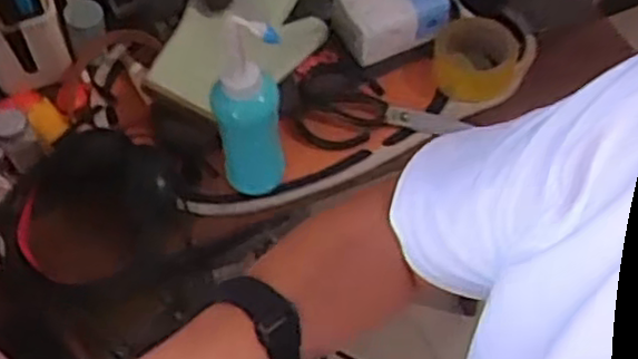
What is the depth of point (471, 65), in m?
0.962
